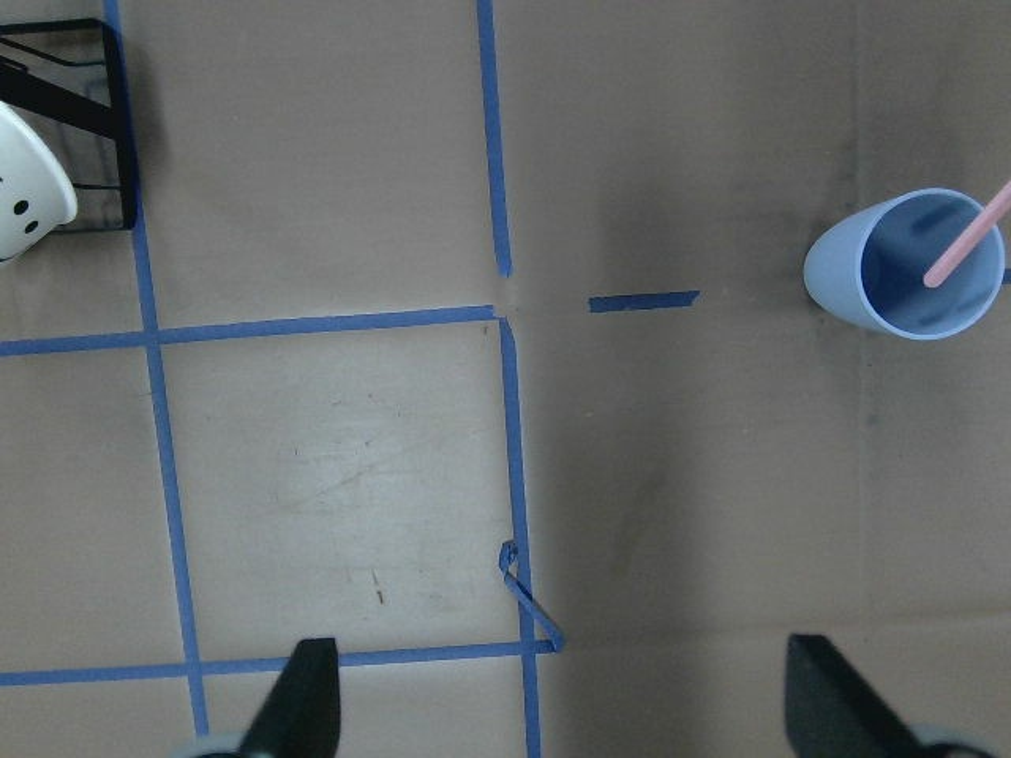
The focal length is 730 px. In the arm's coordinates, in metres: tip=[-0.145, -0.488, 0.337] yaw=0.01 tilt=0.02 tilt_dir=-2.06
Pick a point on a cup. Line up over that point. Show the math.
Cup: at (844, 280)
Spot straight below the gripper: (532, 406)
Gap right in the image ~ 0.170 m
Gap up in the image ~ 0.083 m
Image right, in the arm's axes = (cos(yaw), sin(yaw)) = (cos(0.01), sin(0.01)) = (1.000, 0.010)
Image up, in the arm's axes = (-sin(yaw), cos(yaw)) = (-0.010, 1.000)
Move = gap right * image right + gap up * image up = 0.170 * (1.000, 0.010) + 0.083 * (-0.010, 1.000) = (0.169, 0.085) m
Goal = tip + move = (-0.145, -0.488) + (0.169, 0.085) = (0.024, -0.403) m
Distance to move = sqrt(0.169**2 + 0.085**2) = 0.189 m
Lined up to begin with (within 0.02 m)? 0.189 >= 0.02, so no
